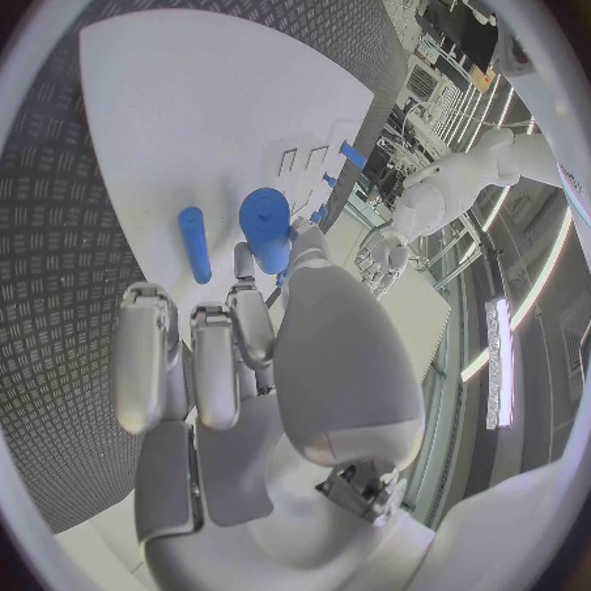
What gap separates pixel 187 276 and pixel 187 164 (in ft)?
0.24

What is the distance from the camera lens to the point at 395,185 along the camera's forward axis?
1.39 m

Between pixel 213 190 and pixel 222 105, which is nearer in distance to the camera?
pixel 222 105

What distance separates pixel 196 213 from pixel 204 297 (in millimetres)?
94

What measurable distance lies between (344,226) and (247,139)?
45.53 inches

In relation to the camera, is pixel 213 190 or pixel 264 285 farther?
pixel 264 285

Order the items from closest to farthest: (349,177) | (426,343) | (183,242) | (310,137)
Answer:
(183,242)
(310,137)
(349,177)
(426,343)

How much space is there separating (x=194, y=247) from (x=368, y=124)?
0.42 m

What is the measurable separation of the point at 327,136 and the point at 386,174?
1.62m

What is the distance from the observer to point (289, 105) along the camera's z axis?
0.339 ft

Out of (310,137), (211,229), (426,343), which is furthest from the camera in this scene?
(426,343)

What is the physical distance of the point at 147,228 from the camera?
0.226ft

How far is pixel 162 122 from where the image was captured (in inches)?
1.83

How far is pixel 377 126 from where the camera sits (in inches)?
15.26

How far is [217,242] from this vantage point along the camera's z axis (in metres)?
0.13

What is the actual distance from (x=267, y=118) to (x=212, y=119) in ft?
0.15

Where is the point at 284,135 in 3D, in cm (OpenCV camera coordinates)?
(-0.8, -10.6, 12.2)

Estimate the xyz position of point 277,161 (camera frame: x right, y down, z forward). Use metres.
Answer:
(-0.013, -0.085, 0.123)

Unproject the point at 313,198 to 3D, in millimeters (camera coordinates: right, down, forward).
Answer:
(29, -125, 265)

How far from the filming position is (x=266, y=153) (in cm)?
11.8

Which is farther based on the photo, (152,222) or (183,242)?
(183,242)

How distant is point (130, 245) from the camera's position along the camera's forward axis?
66 millimetres

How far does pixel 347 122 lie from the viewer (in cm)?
20.4
